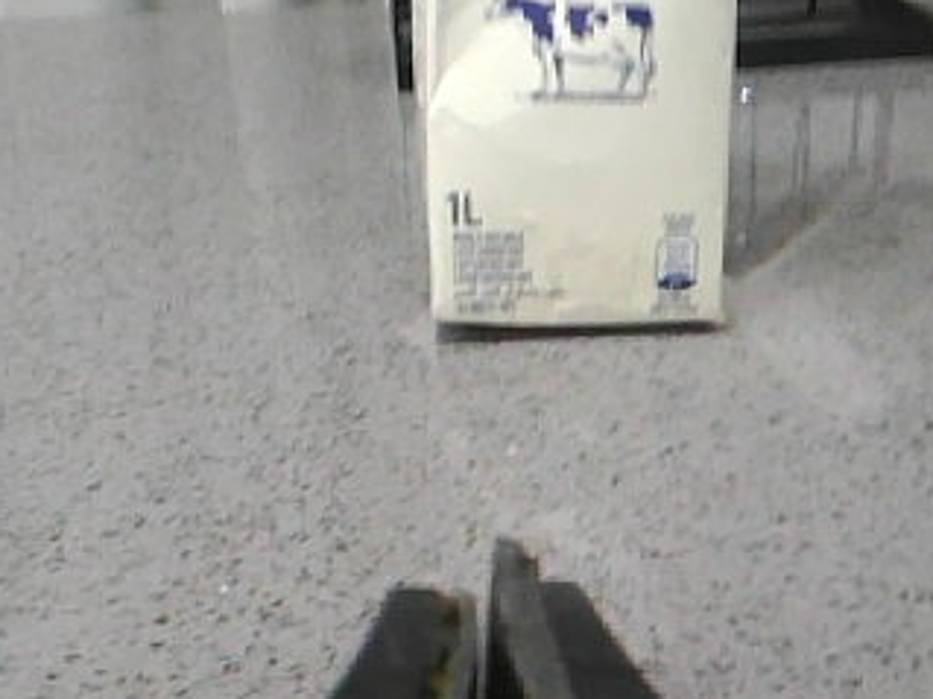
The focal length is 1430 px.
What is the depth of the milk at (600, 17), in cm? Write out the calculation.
Actual span ≈ 7.1 cm
Edge pixels: (419, 17), (732, 17)
Span in the image = 732 - 419 = 313 px
Distance = focal length * actual span / span in the image = 1430 * 7.1 / 313 = 32.4 cm
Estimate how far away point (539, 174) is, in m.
0.34
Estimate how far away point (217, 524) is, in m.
0.29
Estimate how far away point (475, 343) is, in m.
0.36
